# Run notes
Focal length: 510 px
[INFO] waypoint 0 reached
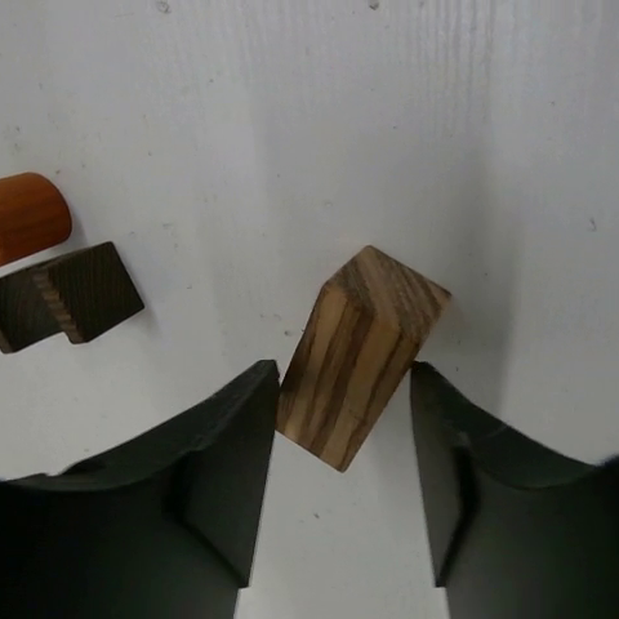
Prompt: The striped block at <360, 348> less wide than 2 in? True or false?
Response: true

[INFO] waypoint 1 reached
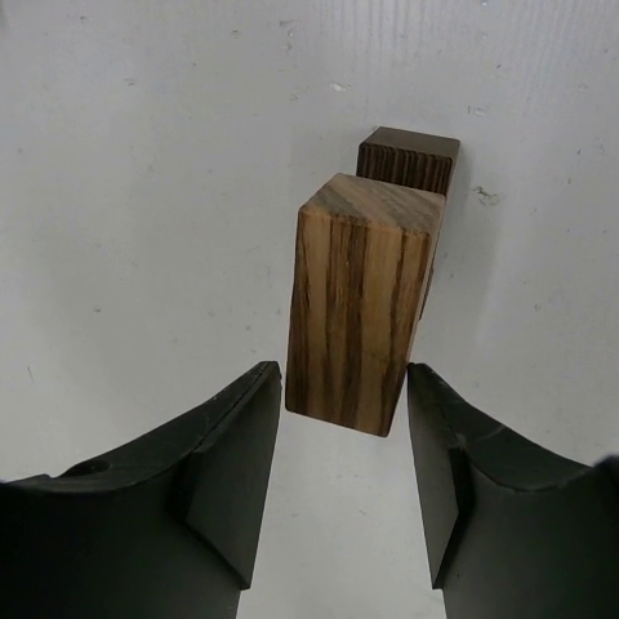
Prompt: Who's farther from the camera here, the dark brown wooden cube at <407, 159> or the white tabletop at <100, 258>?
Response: white tabletop

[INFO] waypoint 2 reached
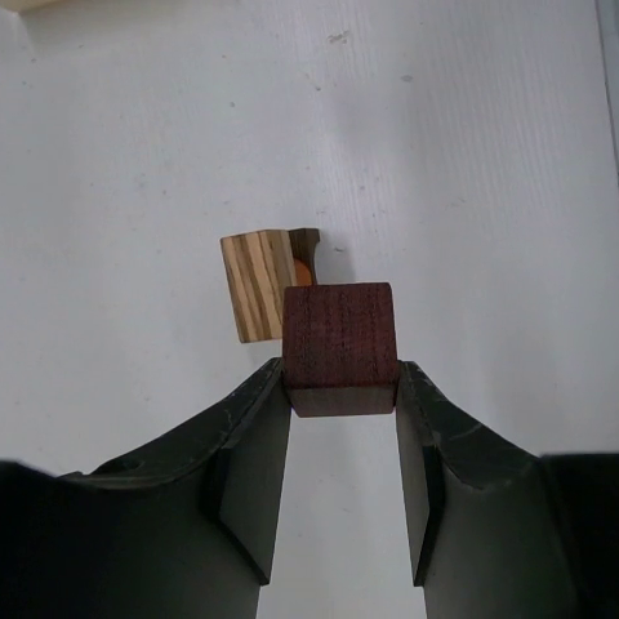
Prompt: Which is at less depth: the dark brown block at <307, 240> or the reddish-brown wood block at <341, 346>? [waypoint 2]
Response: reddish-brown wood block

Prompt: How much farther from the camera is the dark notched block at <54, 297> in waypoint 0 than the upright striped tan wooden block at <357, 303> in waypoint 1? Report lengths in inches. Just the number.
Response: 2.3

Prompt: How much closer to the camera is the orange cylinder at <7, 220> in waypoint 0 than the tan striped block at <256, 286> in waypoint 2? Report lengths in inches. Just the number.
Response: 3.8

